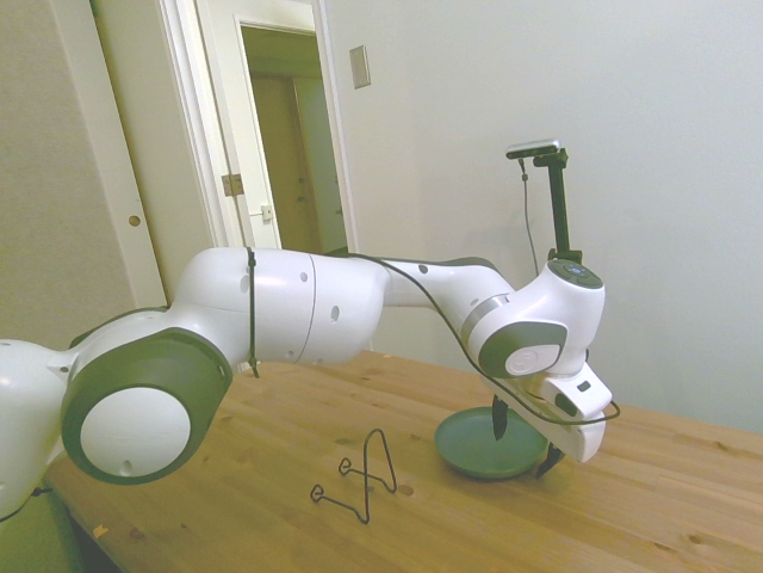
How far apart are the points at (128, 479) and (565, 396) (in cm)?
48.1
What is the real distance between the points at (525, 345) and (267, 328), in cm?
28.0
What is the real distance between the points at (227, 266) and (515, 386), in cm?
46.1
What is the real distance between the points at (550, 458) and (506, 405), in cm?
9.5
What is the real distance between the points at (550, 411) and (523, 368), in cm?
14.3
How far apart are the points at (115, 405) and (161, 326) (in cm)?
8.3
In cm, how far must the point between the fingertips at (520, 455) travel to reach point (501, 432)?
4.4
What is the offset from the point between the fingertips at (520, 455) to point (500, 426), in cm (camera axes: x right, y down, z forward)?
-3.1, -4.4, 0.3
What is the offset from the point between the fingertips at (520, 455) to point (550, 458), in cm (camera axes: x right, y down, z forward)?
2.2, -2.1, -7.1
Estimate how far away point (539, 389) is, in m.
0.61
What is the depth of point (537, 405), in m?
0.65
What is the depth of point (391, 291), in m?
0.56
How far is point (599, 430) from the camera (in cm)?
59.3
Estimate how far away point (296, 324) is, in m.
0.41
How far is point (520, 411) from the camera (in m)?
0.68
